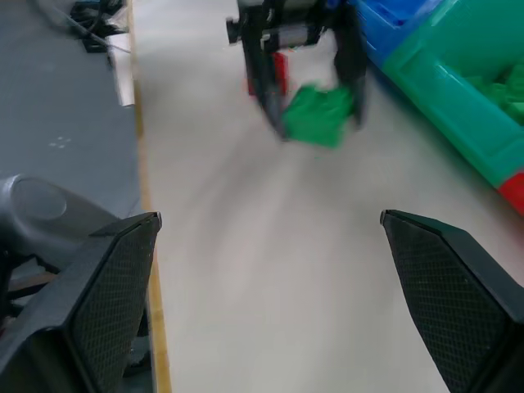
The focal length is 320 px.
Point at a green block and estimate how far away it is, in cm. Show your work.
Location: (315, 116)
Endpoints: (287, 107), (345, 119)
Size in pixels = sqrt((345 - 287)^2 + (119 - 107)^2) = 59 px
Physical size ≈ 3.6 cm
Distance = focal length * physical size / size in pixels = 320 * 3.6 / 59 = 19.5 cm
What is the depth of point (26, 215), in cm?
32.6
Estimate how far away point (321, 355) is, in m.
0.15
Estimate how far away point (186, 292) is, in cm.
17.7
